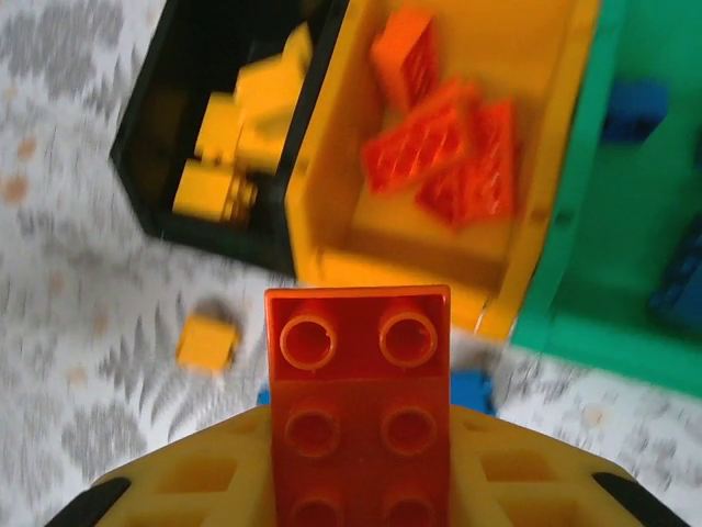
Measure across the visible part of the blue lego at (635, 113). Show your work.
Physical span ≈ 3.5 cm
Opposite edges: (630, 143), (642, 79)
Span in pixels = √((642 − 630)² + (143 − 79)²) = 65 px
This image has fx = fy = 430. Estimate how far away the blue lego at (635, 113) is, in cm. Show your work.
Distance from the camera = focal length × physical span ÷ span in pixels = 430 × 3.5 ÷ 65 = 23.2 cm
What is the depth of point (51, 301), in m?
0.343
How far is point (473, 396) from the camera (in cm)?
21.9
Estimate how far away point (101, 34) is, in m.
0.382
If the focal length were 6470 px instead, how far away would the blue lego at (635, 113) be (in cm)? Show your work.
Distance from the camera = focal length × physical span ÷ span in pixels = 6470 × 3.5 ÷ 65 = 348.4 cm
